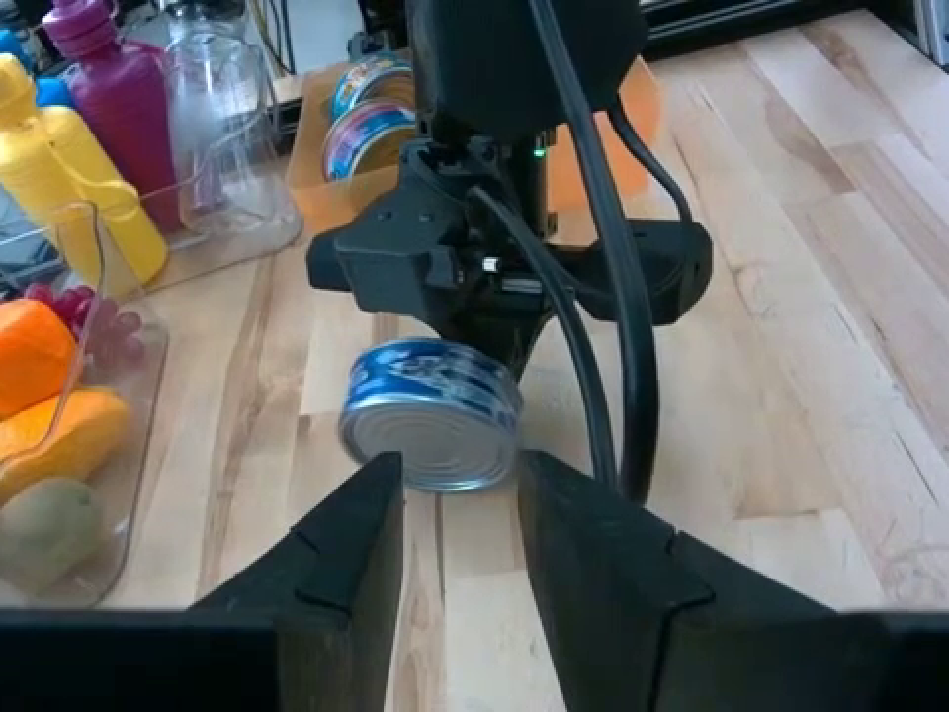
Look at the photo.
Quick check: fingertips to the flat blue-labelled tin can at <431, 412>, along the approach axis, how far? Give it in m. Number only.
0.148

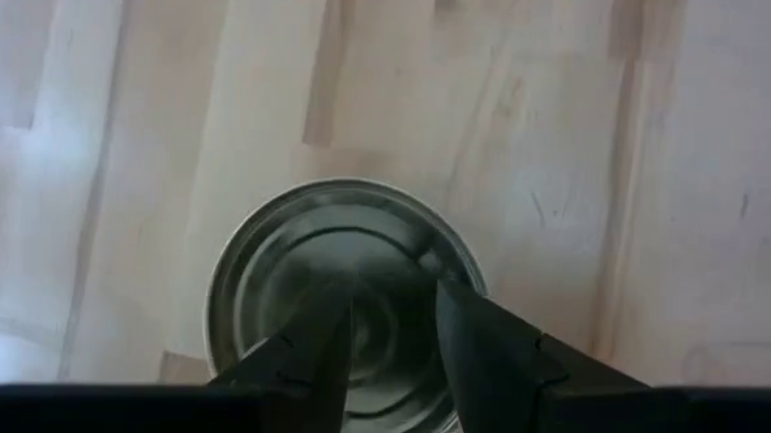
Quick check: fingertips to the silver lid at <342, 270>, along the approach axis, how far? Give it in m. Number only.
0.019

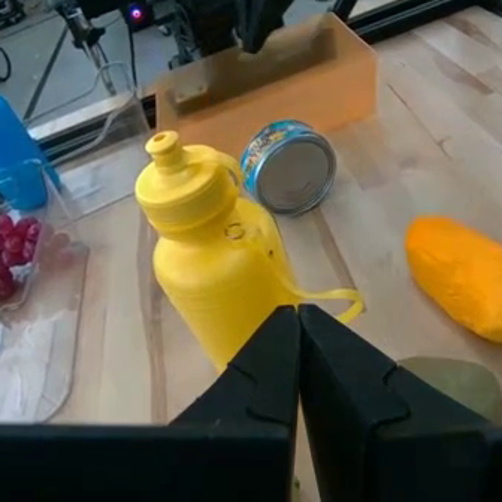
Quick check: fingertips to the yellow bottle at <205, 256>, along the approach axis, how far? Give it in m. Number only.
0.131

